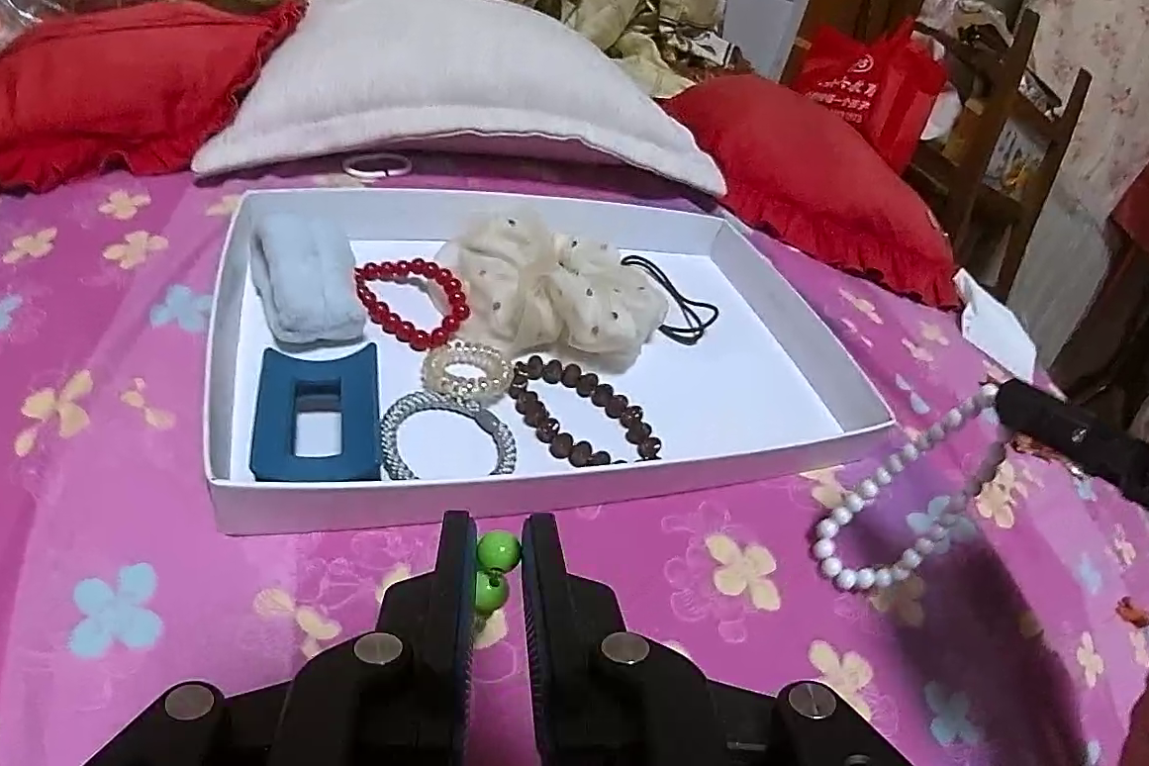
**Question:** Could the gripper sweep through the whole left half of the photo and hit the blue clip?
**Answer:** Yes.

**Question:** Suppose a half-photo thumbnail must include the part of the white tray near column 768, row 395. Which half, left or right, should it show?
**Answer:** Right.

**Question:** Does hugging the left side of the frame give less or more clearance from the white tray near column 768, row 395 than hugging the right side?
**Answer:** More.

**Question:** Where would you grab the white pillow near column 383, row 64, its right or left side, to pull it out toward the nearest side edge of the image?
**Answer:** Left.

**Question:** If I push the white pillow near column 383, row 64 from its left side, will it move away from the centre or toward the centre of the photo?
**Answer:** Toward the centre.

